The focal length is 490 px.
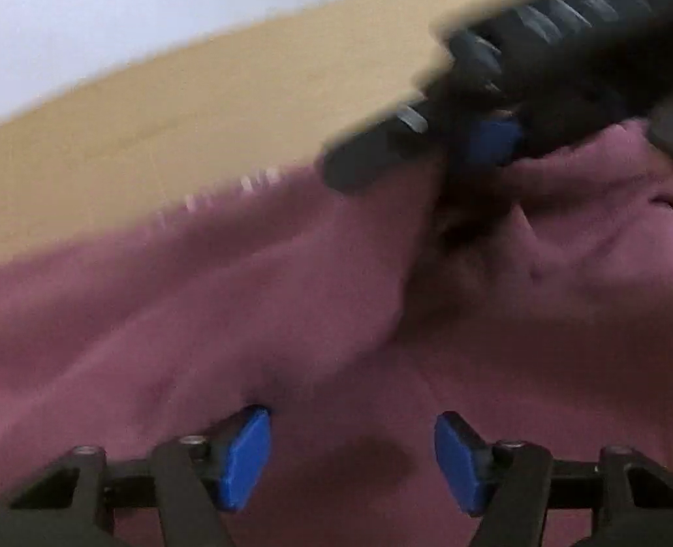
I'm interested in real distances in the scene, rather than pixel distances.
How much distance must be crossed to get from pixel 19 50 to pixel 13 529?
586 millimetres

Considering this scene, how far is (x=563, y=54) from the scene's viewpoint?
0.111 m

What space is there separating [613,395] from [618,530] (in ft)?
0.413

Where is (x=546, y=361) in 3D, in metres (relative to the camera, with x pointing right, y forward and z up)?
(0.081, 0.173, -0.034)

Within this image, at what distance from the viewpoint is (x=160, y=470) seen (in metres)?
0.083

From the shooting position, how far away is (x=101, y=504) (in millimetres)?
71

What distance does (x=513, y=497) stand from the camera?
7.4 cm

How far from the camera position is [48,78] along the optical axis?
1.598 feet

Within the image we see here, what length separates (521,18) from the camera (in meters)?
0.115

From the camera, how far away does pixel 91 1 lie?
1.476 ft

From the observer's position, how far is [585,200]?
0.217 meters

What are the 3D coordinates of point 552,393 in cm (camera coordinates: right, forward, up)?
(8.1, 16.7, -4.5)

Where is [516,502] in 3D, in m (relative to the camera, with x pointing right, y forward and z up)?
(0.030, 0.071, -0.039)

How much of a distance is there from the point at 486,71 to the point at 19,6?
1.806 feet

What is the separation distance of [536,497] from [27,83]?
2.089 feet

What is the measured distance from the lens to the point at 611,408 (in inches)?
6.34
